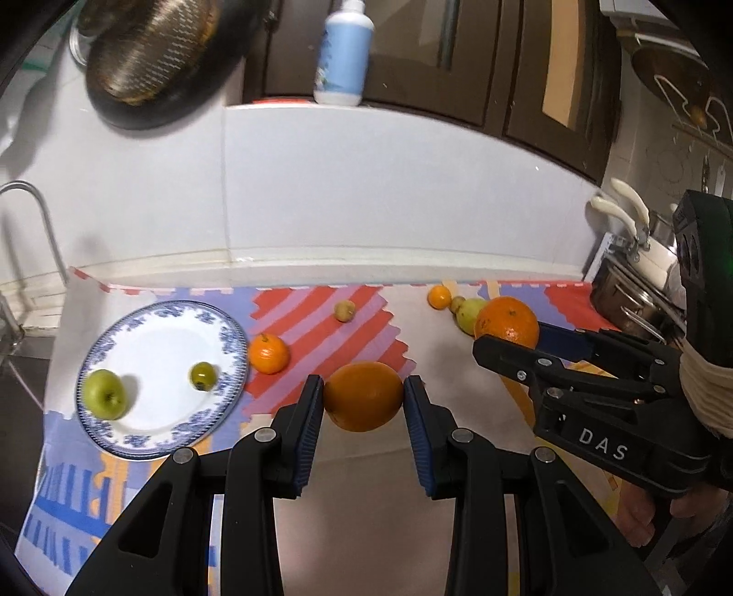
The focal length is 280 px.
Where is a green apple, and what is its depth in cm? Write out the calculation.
Location: (467, 313)
Edges: (462, 330), (475, 298)
Size in pixels = √((475 − 462)² + (330 − 298)²) = 35 px
True size ≈ 4.4 cm
Depth = focal length × true size / size in pixels = 280 × 4.4 / 35 = 35.2 cm
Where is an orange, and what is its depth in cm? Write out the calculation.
Location: (362, 396)
Edges: (363, 361), (363, 431)
Size in pixels = 431 − 361 = 70 px
True size ≈ 2.9 cm
Depth = focal length × true size / size in pixels = 280 × 2.9 / 70 = 11.6 cm
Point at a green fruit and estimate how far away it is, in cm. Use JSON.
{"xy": [202, 375], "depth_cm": 22.5}
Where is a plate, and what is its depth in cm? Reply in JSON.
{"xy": [151, 348], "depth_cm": 25.9}
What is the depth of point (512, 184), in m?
0.358
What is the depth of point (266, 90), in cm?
27.1
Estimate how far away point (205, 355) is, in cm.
26.6
